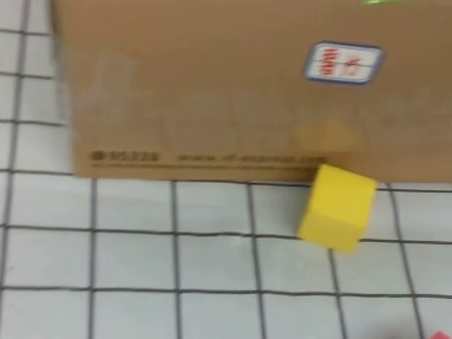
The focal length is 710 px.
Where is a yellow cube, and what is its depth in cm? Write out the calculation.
Location: (342, 196)
Endpoints: (327, 246), (350, 172)
Apparent size = √((350 - 327)² + (246 - 172)²) = 77 px
Real size ≈ 4.7 cm
Distance from the camera = focal length · real size / apparent size = 710 · 4.7 / 77 = 43.3 cm
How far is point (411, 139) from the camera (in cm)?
43.4
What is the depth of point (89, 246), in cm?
41.6
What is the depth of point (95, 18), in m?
0.324
